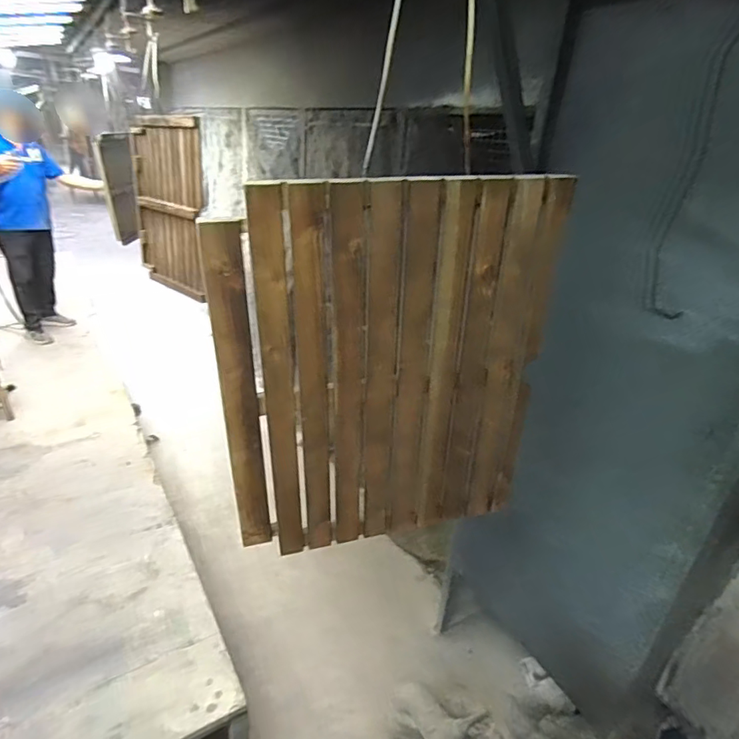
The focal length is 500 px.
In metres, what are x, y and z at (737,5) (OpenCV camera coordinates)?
(0.741, -0.733, 0.997)

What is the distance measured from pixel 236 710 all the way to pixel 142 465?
135.8 centimetres

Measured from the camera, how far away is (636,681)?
1.51 metres

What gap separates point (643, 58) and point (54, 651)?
2.38 metres

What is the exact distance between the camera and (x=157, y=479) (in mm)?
2459

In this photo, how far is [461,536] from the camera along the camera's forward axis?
207.8 centimetres

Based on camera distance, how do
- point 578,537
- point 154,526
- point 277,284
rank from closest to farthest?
point 277,284 → point 578,537 → point 154,526

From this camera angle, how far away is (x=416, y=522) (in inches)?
44.01

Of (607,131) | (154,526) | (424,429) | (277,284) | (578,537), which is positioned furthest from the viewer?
(154,526)

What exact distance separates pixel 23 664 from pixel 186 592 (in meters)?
0.51

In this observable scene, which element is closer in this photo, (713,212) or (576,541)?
(713,212)

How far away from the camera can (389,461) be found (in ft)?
3.29

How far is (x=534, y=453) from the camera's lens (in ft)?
5.41

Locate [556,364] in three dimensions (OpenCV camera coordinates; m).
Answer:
(0.580, -0.016, 1.538)

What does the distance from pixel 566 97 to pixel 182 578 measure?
2.06 metres

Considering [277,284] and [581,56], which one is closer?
[277,284]

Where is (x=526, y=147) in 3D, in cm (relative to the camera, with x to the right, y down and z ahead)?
(46.2, -65.2, 145.3)

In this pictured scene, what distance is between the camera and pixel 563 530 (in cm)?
160.8

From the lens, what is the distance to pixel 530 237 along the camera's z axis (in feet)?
2.76

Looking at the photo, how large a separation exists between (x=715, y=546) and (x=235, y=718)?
158.2cm

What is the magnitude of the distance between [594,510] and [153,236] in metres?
2.26

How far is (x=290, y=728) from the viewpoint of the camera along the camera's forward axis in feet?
6.60

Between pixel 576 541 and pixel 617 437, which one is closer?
pixel 617 437
